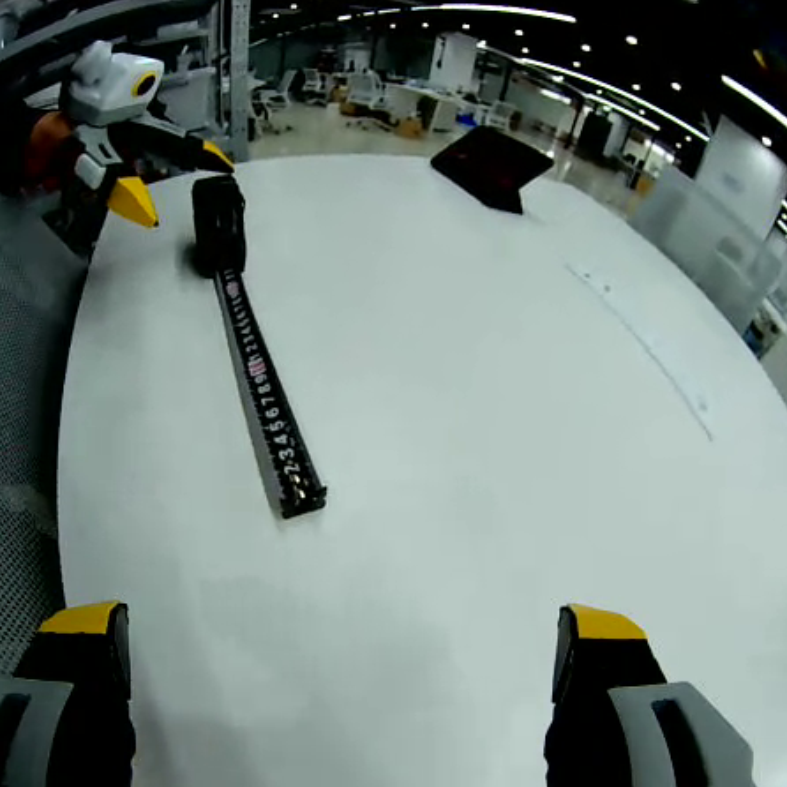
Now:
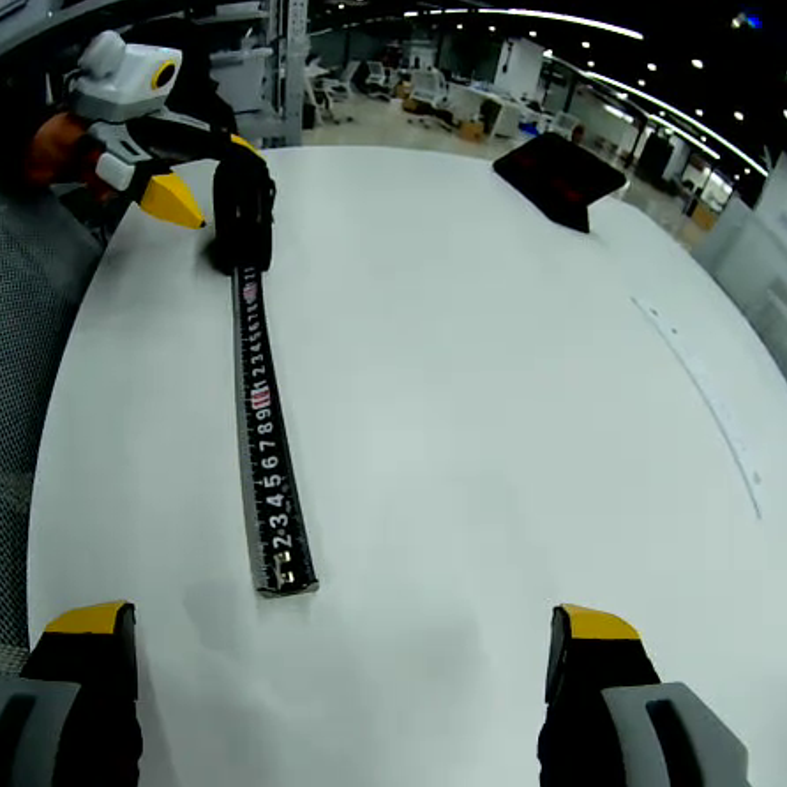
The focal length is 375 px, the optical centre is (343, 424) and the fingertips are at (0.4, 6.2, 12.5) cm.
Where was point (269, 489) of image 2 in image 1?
[285, 463]
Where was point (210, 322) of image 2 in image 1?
[201, 320]
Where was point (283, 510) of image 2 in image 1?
[301, 486]
